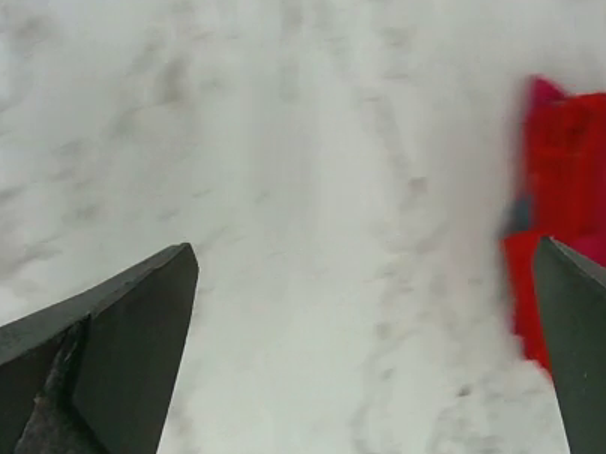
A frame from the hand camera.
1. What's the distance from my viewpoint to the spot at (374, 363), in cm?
Maybe 41.5 cm.
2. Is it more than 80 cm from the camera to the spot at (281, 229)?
no
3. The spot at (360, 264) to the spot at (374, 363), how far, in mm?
Roughly 70 mm.
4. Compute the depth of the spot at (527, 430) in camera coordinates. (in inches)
I'd estimate 19.9 in.
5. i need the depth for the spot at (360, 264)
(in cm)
I'd say 40.9 cm.
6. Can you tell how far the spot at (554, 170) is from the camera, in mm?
I'd estimate 429 mm.
